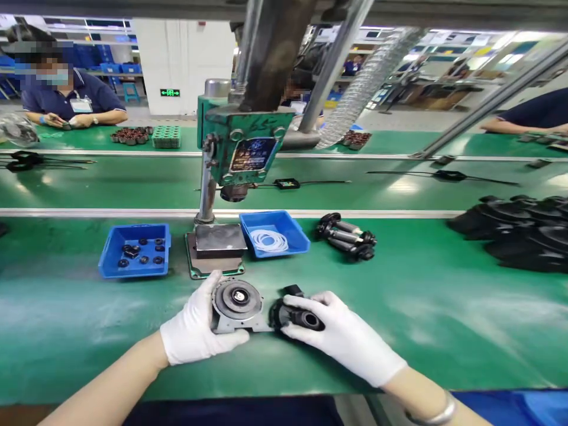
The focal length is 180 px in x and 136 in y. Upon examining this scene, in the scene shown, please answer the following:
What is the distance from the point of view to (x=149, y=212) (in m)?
0.42

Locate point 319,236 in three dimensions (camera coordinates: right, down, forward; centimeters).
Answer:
(7.8, 7.5, 53.3)

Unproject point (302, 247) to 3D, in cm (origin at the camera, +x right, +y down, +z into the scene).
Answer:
(3.4, 9.9, 45.4)

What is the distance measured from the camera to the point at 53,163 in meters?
0.41

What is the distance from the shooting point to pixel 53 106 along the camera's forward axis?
552mm

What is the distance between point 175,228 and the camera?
39.4 cm

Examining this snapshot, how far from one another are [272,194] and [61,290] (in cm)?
68.9

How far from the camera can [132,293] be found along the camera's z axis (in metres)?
0.26

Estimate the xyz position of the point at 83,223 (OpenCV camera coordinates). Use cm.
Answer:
(-47.4, 3.8, 30.7)

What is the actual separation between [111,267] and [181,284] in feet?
0.47

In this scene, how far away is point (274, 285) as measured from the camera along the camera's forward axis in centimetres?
40.2

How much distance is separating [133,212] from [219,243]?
300 mm

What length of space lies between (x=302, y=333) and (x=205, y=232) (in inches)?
9.62

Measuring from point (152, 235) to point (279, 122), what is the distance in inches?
15.08

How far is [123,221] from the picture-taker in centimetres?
35.6

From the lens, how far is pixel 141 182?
0.54 m

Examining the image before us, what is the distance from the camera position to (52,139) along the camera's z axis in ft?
1.64

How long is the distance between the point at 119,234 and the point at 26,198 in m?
0.58
